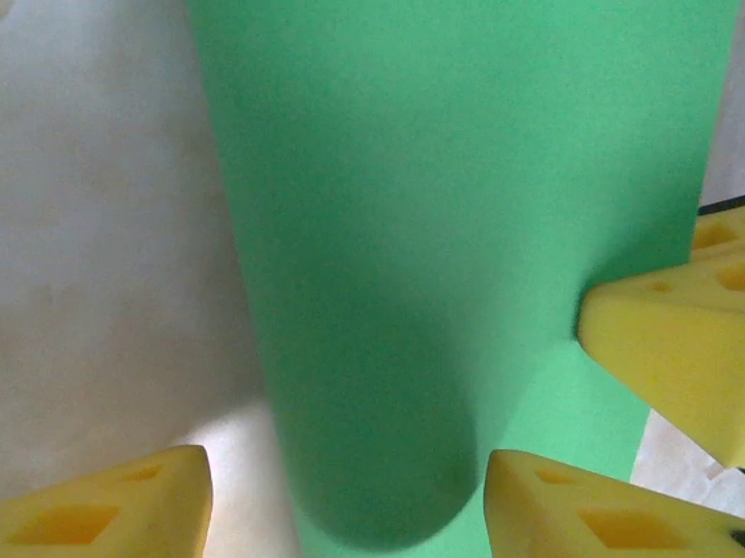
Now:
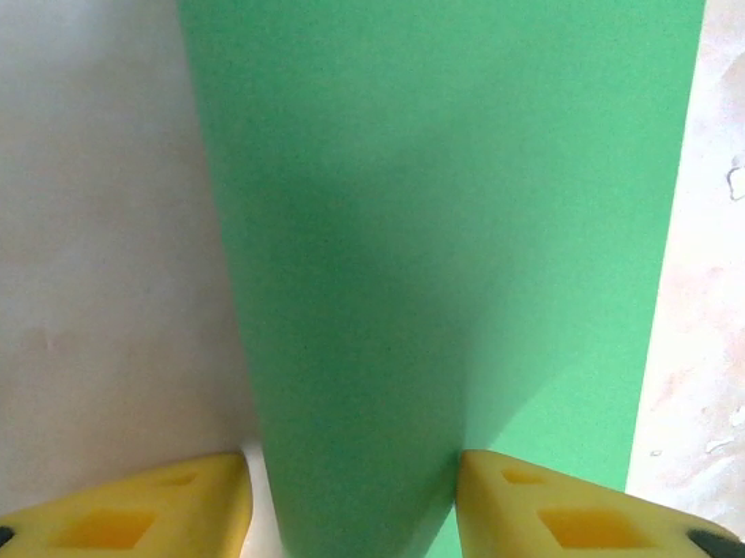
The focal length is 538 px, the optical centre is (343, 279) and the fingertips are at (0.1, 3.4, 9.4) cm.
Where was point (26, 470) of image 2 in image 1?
[31, 421]
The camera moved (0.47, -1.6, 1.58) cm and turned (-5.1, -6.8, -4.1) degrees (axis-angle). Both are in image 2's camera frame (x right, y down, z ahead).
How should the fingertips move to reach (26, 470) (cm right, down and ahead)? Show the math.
Match in image 1: (31, 421)
Lens distortion: small
With the camera's turn undone = (31, 421) rotated by (5.1, 6.8, 4.1) degrees = (109, 345)
Disparity in y = 345 − 470 = -125 px
Pixels from centre = 345 − 279 = 66 px
Depth = (focal length × move down − pixels from centre × move ahead) ÷ disparity = (538 × (-1.6) − 66 × 1.58) ÷ (-125) = (-860.8 − 104.28) ÷ (-125) = -965.08 ÷ (-125) = 7.7 cm
Right of the camera = (x − centre x) × depth ÷ focal length = (26 − 343) × 7.7 ÷ 538 = -4.5 cm
Down from the camera = (y − centre y) × depth ÷ focal length = (470 − 279) × 7.7 ÷ 538 = 2.7 cm
Offset = (right, down, depth) − fingertips = (-4.5, 2.7, 7.7) − (0.1, 3.4, 9.4) = (-4.6, -0.7, -1.7) cm
Between the fingers? maybe
